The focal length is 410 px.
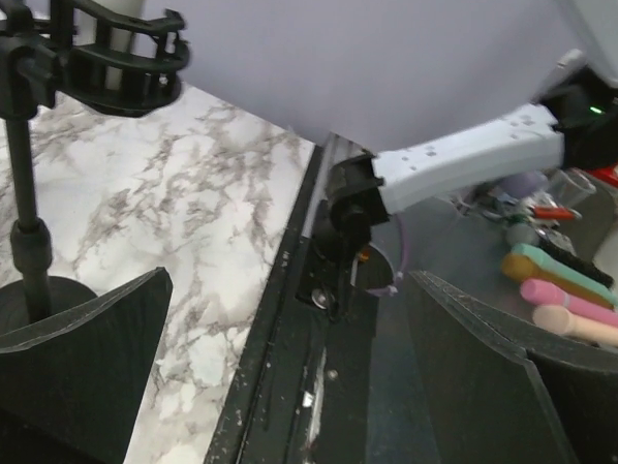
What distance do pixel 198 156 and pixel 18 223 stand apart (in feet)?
1.195

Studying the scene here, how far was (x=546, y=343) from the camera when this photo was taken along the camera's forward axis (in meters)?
0.081

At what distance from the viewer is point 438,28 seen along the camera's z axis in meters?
0.642

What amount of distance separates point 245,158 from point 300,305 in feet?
0.893

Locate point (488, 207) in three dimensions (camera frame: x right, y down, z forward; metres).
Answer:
(0.372, -0.052, 0.839)

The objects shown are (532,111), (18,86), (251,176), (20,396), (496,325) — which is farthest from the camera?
(251,176)

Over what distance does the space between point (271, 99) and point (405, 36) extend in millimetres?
263

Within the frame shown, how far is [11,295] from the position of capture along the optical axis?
1.201ft

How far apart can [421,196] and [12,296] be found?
0.426 meters

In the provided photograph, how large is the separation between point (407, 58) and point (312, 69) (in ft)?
0.539

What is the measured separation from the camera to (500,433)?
79 millimetres

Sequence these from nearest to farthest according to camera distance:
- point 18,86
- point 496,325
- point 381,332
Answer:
point 496,325 < point 18,86 < point 381,332

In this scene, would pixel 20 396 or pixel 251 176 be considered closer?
pixel 20 396

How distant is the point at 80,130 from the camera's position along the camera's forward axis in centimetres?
54.9

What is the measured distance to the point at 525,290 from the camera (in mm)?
691

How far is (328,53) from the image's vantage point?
69.4cm

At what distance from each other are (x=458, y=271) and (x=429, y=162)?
0.287 metres

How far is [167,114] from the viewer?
2.121 feet

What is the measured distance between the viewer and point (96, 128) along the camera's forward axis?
1.846ft

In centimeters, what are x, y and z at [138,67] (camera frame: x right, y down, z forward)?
(-9.0, -8.7, 21.2)

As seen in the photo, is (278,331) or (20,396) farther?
(278,331)

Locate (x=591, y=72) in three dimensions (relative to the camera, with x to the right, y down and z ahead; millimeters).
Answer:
(295, -166, 418)

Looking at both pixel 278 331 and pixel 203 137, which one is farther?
pixel 203 137
